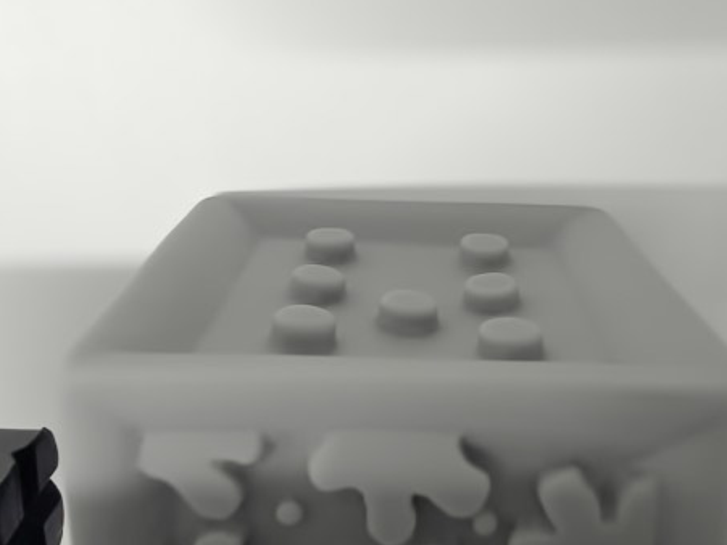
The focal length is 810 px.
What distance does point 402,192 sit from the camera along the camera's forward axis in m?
0.112

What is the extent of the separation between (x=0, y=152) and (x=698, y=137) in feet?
0.308

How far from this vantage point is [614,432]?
0.216ft

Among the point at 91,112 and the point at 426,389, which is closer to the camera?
the point at 426,389

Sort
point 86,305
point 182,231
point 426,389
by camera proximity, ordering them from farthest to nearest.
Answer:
point 86,305 → point 182,231 → point 426,389

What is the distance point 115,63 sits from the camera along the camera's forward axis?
0.354 ft

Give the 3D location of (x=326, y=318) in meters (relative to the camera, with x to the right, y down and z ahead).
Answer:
(-0.003, 0.004, 0.077)

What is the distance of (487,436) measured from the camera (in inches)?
2.62

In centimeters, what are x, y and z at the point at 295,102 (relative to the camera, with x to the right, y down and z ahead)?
(-0.9, -2.3, 10.8)

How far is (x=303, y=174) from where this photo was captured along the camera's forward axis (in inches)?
4.40

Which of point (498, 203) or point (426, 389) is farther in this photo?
point (498, 203)

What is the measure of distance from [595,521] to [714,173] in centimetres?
6.0

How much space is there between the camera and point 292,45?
10.6 centimetres

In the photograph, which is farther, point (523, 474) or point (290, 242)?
point (290, 242)

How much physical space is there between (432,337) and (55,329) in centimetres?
6.6

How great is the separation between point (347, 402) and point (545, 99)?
0.058m

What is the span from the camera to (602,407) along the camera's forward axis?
0.065m

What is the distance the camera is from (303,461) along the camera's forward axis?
0.068 m

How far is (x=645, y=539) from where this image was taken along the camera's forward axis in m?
0.068

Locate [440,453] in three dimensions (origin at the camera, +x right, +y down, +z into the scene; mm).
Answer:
(6, 15, 67)

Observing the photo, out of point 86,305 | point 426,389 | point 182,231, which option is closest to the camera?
point 426,389

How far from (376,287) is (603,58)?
45 millimetres

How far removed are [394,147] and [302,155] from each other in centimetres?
1.3
